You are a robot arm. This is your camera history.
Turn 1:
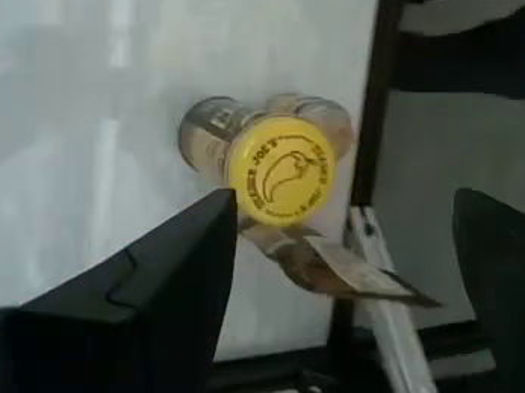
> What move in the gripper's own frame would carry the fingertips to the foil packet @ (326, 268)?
Roughly 0.0 cm left, 9.7 cm down and 11.4 cm forward.
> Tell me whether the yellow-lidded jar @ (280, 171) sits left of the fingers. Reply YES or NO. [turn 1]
YES
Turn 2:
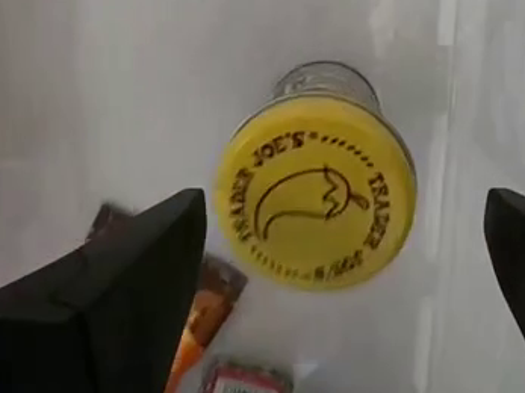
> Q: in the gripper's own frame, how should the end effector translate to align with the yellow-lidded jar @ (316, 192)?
Needs 0.8 cm left and 0.3 cm up to point at the yellow-lidded jar @ (316, 192).
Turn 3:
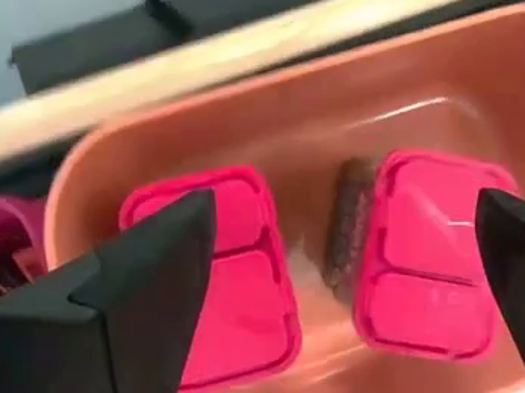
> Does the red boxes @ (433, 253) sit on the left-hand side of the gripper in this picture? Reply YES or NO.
NO
